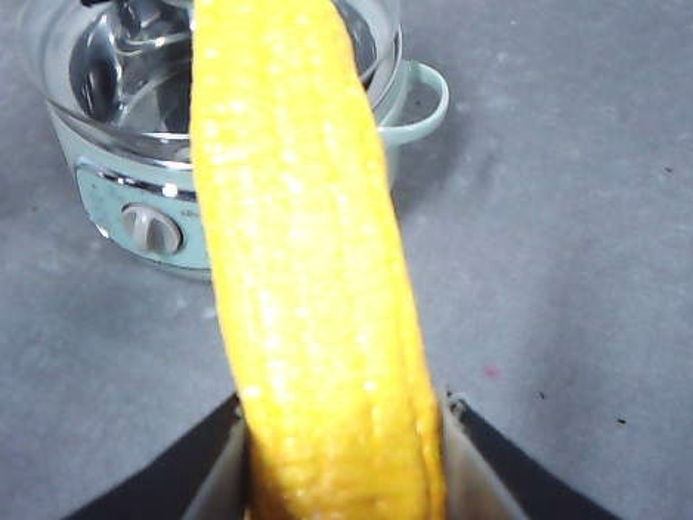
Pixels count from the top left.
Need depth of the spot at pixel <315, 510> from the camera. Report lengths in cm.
10.6
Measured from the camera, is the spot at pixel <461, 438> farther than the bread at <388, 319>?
not visible
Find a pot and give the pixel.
<129, 211>
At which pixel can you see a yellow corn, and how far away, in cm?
<306, 269>, 11.1 centimetres
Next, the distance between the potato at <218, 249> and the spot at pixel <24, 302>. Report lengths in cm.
potato not found
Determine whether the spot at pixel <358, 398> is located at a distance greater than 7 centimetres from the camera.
yes
